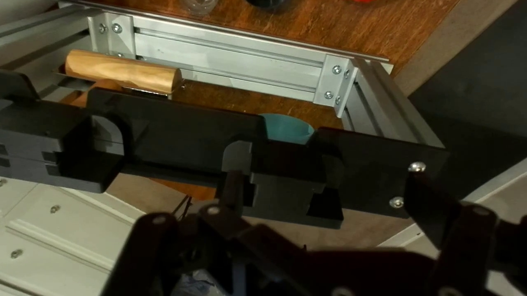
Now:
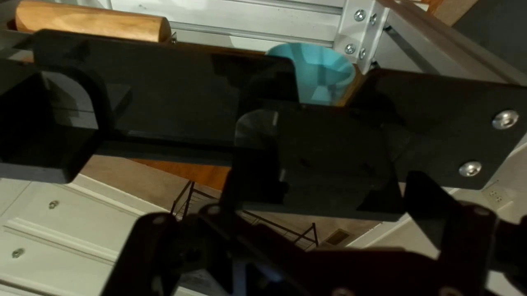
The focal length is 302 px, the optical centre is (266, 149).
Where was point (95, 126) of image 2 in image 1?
[122, 153]
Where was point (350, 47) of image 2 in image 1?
[328, 94]
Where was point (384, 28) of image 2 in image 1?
[354, 82]
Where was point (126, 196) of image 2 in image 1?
[125, 206]
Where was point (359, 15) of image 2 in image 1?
[336, 69]
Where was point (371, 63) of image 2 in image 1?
[344, 108]
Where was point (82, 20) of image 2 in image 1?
[115, 68]
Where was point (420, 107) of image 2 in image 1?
[354, 155]
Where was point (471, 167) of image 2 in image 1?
[397, 200]
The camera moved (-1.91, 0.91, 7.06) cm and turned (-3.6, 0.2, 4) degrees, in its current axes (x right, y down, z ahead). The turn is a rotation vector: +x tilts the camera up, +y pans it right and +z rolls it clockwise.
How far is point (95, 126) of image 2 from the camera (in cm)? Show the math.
Match in image 1: (122, 153)
Lens distortion: small
Without the rotation = (122, 153) rotated by (3.6, -0.2, -4) degrees = (121, 144)
Shift in x = 121 - 95 = 26 px
Pixels from centre = 121 - 266 = -145 px
Depth = (focal length × move right - pixels from centre × move ahead) / shift = (302 × (-1.91) - (-145) × 7.06) / 26 = (-576.82 - (-1023.7)) / 26 = 446.88 / 26 = 17.2 cm
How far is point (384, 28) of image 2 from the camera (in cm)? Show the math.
Match in image 1: (354, 82)
Lens distortion: small
Without the rotation = (354, 82) rotated by (3.6, -0.2, -4) degrees = (349, 56)
Shift in x = 349 - 384 = -35 px
Pixels from centre = 349 - 266 = 83 px
Depth = (focal length × move right - pixels from centre × move ahead) / shift = (302 × (-1.91) - 83 × 7.06) / (-35) = (-576.82 - 585.98) / (-35) = -1162.8 / (-35) = 33.2 cm
